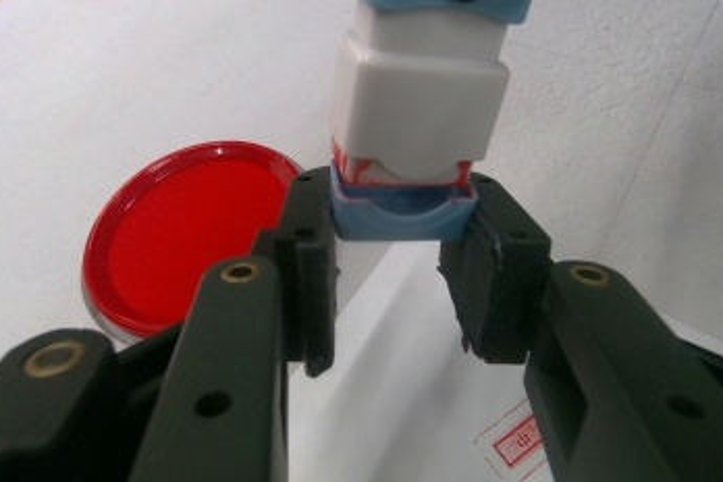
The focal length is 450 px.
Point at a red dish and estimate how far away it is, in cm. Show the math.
Location: (177, 227)
Opposite edges: (91, 313), (259, 145)
Size in pixels = sqrt((259 - 91)^2 + (313 - 145)^2) = 238 px
Actual size: about 7.6 cm
Distance from the camera = focal length * actual size / size in pixels = 450 * 7.6 / 238 = 14.4 cm
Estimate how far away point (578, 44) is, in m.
0.192
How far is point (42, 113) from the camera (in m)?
0.221
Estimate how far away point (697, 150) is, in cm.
15.3
